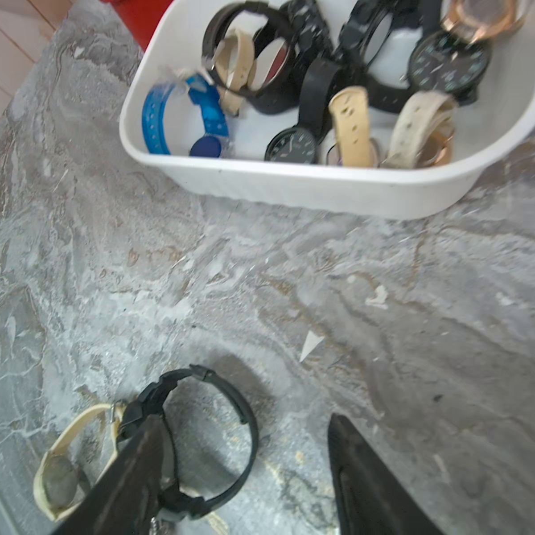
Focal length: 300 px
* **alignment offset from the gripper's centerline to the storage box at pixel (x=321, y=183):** 3.6 centimeters to the right / 5.4 centimeters up
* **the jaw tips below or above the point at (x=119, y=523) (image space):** above
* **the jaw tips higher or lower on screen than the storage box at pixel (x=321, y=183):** lower
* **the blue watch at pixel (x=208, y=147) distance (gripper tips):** 20.1 centimeters
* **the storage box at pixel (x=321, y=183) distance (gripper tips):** 11.3 centimeters
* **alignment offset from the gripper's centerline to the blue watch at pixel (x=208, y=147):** 3.4 centimeters to the left / 5.8 centimeters up
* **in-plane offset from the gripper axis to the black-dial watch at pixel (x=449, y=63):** 11.0 centimeters to the right / 10.6 centimeters up
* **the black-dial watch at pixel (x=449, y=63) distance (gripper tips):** 20.3 centimeters
